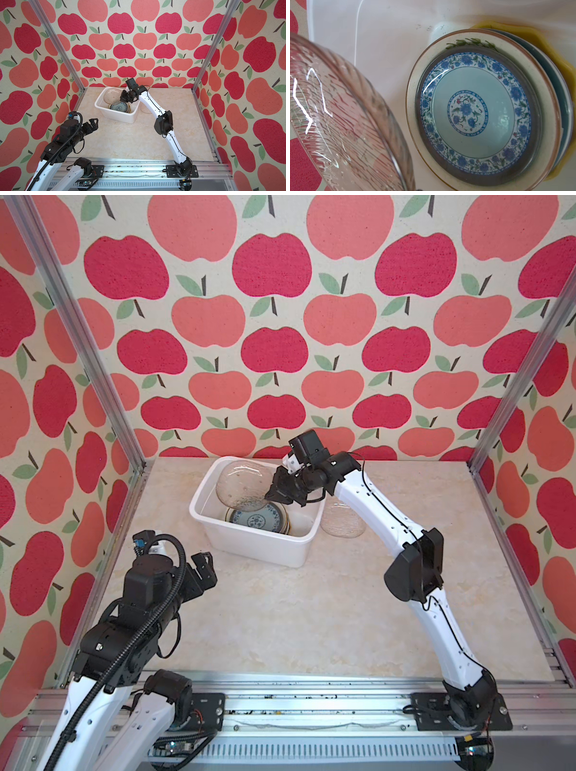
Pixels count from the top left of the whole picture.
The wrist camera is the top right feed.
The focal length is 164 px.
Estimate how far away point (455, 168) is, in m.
0.220
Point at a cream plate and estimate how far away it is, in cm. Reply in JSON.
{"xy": [413, 123], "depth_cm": 25.2}
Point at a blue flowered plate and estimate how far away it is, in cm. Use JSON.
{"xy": [467, 115], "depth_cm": 20.7}
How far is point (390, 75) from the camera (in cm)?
25.8
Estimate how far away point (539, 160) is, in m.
0.146
